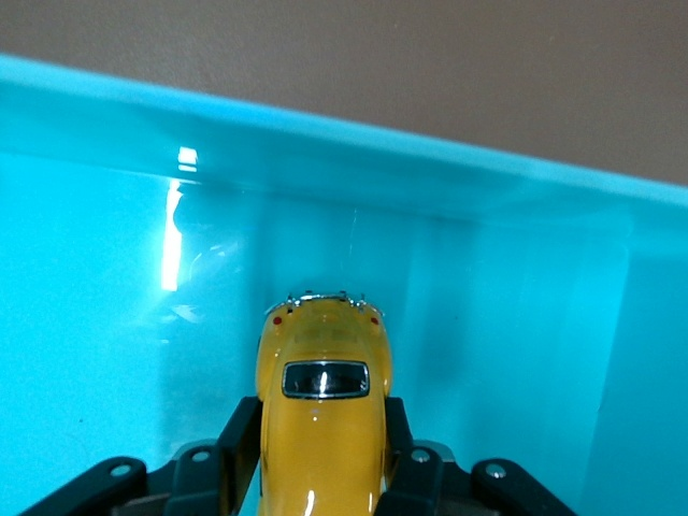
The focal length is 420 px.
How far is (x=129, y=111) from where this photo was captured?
0.078m

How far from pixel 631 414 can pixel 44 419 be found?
0.269 meters

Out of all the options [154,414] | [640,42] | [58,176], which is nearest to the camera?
[58,176]

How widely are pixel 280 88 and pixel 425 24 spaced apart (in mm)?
70

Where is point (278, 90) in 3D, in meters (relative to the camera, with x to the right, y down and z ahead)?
(-0.028, -0.071, 0.171)

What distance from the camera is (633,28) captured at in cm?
20.0

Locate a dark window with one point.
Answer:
(326, 380)

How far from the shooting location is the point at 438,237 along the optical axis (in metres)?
0.186

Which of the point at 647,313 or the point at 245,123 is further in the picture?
the point at 647,313

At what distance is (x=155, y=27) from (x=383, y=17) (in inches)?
3.62

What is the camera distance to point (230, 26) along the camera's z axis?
0.542 feet

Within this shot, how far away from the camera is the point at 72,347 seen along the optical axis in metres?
0.167

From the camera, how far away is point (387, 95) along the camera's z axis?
0.180 m

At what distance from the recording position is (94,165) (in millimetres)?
157

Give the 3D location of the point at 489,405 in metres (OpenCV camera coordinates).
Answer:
(0.071, 0.072, 0.207)

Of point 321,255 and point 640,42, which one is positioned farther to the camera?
point 640,42

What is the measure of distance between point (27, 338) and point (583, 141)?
259 millimetres

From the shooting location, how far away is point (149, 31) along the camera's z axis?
16.0 centimetres
